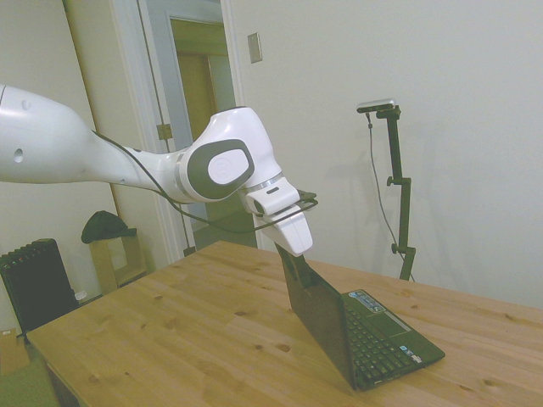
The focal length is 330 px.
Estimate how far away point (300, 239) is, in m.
0.531
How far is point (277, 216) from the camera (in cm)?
52.9
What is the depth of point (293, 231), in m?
0.527
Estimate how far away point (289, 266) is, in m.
0.673
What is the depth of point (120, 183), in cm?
53.3
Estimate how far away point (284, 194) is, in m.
0.534
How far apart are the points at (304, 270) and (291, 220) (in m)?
0.127
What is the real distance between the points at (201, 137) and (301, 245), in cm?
23.2
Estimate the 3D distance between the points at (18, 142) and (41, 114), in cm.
4.0
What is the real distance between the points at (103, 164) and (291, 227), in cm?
29.8
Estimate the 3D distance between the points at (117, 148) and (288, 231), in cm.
29.7
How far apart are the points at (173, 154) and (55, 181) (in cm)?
20.1
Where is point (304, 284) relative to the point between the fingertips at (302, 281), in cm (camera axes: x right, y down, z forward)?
0.0, -0.3, -3.9
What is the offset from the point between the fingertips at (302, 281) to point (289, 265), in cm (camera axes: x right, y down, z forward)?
-2.4, -2.7, 1.7
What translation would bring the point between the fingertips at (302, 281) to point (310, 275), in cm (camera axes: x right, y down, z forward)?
1.0, -1.9, -3.9
